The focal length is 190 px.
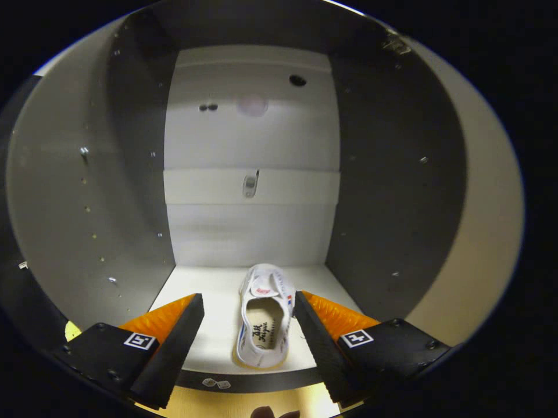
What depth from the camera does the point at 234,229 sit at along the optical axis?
1.148 feet

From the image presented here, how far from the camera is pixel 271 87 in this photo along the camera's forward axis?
30.3cm

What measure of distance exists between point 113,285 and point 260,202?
0.930 feet

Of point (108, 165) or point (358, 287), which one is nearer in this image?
point (108, 165)

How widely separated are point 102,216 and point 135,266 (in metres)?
0.103

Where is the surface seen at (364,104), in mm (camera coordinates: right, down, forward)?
(152, -200, 252)

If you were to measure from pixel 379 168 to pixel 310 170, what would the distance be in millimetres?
137

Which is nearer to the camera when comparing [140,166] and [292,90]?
[140,166]

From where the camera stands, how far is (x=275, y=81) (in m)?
0.301

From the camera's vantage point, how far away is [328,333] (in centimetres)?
8.2

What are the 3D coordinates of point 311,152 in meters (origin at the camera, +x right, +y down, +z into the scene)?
(0.064, -0.121, 0.345)

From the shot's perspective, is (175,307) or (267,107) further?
(267,107)

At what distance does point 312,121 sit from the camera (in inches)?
13.05

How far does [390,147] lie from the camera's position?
218mm

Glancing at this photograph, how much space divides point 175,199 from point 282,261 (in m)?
0.258

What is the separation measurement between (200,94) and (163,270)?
1.284 ft

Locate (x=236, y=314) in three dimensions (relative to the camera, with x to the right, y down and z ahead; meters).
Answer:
(-0.055, 0.173, 0.228)

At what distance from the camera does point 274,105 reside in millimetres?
313

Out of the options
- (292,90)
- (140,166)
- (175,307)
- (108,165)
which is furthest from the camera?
(292,90)

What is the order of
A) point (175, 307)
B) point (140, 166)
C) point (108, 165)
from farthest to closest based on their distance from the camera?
point (140, 166), point (108, 165), point (175, 307)

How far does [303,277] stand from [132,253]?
304 mm

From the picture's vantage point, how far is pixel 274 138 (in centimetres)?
32.8

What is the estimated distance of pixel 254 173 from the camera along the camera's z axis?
334 millimetres
